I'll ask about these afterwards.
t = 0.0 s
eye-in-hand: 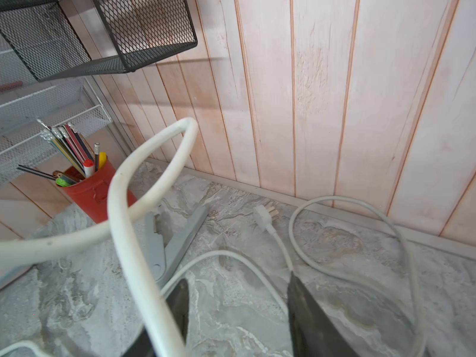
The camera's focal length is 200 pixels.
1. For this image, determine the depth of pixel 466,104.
19.9 cm
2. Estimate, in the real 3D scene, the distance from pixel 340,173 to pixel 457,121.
13.8 cm
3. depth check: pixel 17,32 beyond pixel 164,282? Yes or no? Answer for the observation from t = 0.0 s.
yes
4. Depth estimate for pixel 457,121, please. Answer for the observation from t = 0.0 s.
20.9 cm
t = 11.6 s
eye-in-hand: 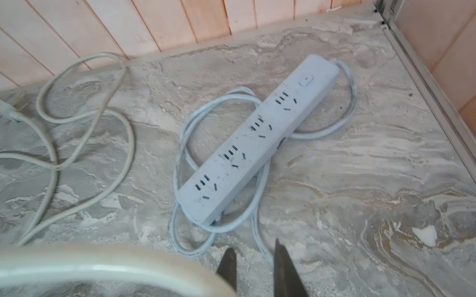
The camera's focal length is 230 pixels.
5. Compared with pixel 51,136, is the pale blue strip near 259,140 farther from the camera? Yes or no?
no
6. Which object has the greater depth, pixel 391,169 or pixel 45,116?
pixel 45,116
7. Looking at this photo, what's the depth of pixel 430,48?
30.1 cm
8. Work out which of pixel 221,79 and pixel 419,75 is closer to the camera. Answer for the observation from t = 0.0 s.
pixel 419,75
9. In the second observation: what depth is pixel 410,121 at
26.5 cm
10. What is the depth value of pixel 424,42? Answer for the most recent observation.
30.8 cm
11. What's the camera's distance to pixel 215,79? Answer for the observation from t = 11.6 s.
35.6 cm
